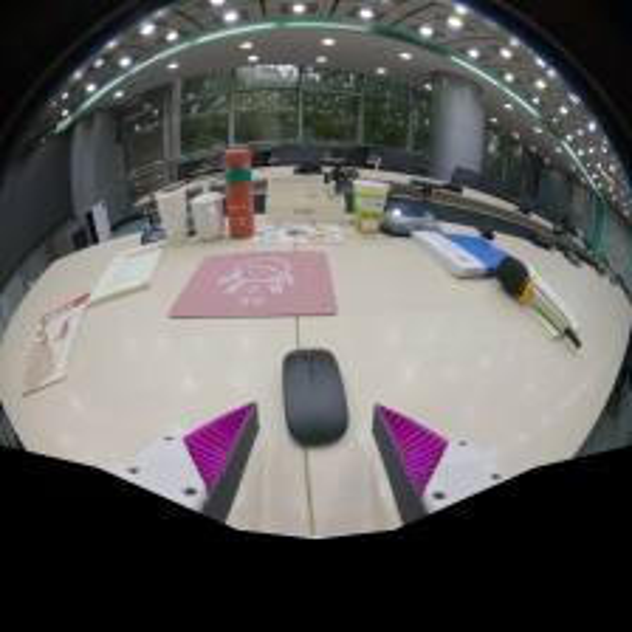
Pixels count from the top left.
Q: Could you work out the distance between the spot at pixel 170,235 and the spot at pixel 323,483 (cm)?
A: 62
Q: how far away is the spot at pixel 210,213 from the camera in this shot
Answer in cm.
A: 51
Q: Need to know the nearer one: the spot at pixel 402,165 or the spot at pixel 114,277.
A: spot at pixel 114,277
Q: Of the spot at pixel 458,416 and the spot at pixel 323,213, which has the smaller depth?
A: spot at pixel 458,416
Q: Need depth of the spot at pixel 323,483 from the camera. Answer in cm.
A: 17
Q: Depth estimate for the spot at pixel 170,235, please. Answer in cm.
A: 53
